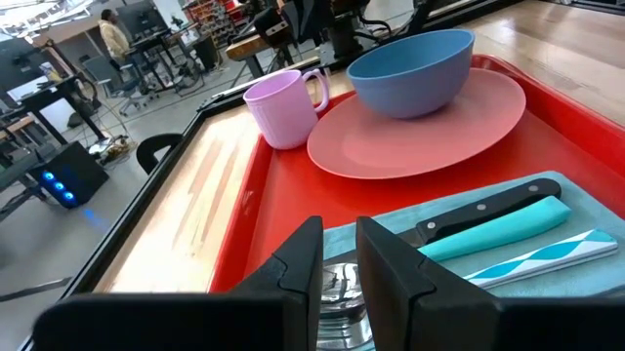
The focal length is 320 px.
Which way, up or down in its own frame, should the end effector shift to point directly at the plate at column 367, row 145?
To aim directly at the plate at column 367, row 145, the end effector must shift, in its own frame, down.
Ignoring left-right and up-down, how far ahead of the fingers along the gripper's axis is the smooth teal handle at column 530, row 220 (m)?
Looks like 0.102 m.
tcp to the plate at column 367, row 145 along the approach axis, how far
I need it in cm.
28.4 cm forward.
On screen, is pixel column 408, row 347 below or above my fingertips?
In the shot, pixel column 408, row 347 is below the fingertips.
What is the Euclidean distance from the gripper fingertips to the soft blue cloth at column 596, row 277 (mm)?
174 mm, roughly.
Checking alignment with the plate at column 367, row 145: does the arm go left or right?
I'm going with right.
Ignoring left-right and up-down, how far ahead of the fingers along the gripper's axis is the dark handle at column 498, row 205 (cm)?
12.4 cm.
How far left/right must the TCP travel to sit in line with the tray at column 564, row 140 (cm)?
Around 21.6 cm right.
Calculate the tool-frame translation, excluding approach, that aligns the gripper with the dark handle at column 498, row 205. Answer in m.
It's 0.131 m right and 0.047 m down in the gripper's frame.
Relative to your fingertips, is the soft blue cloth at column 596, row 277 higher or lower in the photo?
The soft blue cloth at column 596, row 277 is lower in the photo.
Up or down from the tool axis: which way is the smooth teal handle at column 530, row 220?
It's down in the gripper's frame.
